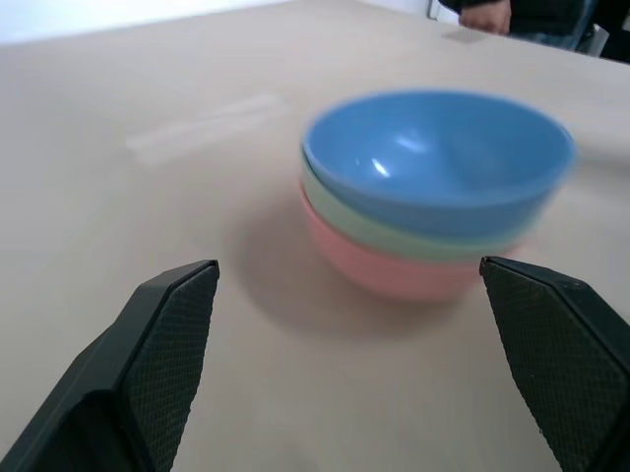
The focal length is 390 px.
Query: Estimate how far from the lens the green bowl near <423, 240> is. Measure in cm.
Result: 18.0
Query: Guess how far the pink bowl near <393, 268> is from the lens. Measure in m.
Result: 0.195
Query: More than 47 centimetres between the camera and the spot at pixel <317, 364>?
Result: nope
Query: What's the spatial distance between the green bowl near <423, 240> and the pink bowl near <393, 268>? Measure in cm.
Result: 2.4
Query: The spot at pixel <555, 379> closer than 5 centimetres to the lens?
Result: nope
